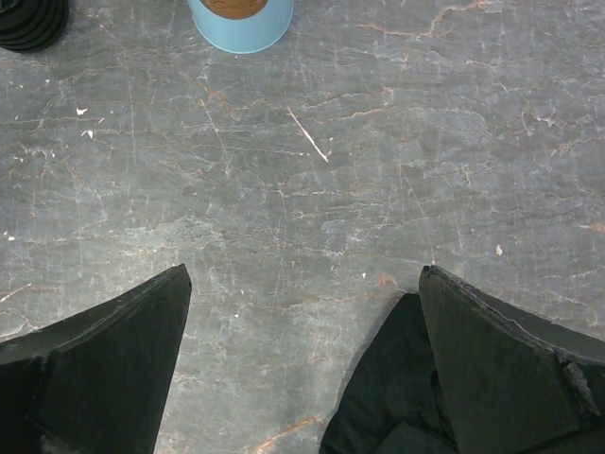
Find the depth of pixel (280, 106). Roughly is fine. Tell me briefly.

0.42 m, roughly.

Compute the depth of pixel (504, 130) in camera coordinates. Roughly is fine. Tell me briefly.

Approximately 0.43 m.

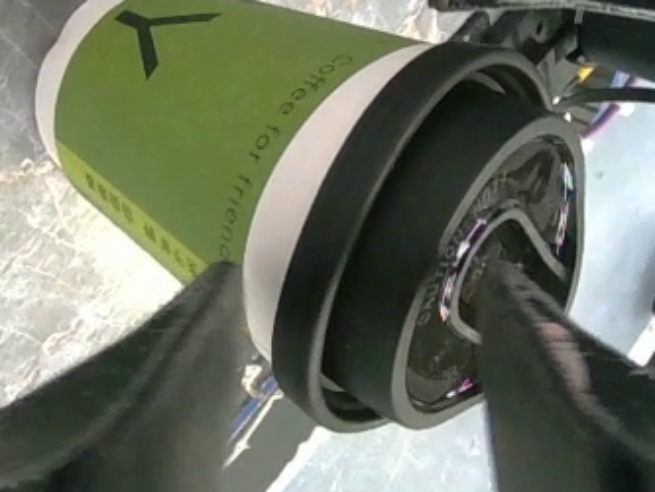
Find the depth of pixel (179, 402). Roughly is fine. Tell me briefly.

0.10 m, roughly.

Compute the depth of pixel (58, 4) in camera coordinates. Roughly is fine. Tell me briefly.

Approximately 0.21 m.

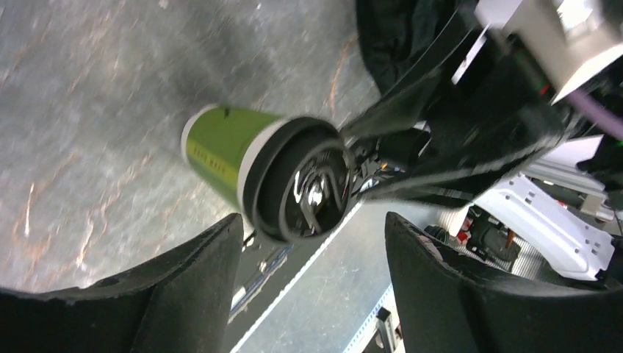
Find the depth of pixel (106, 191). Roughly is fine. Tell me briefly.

0.22 m, roughly.

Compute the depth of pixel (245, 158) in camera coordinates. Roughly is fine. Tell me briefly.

Approximately 0.18 m.

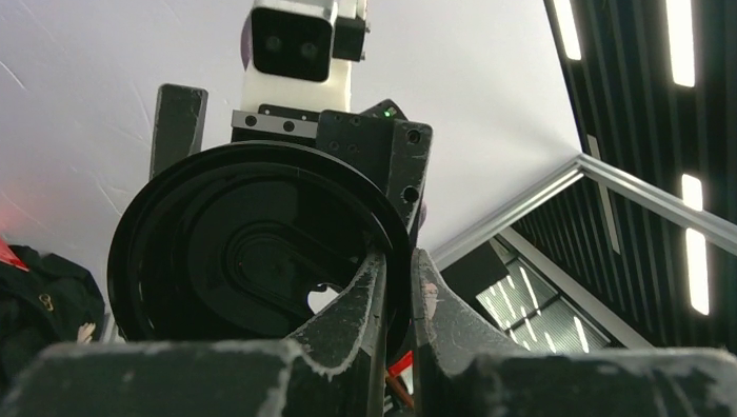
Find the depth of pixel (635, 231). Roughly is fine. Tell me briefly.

3.06 m, roughly.

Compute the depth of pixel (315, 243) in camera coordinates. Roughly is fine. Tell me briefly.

Approximately 0.15 m.

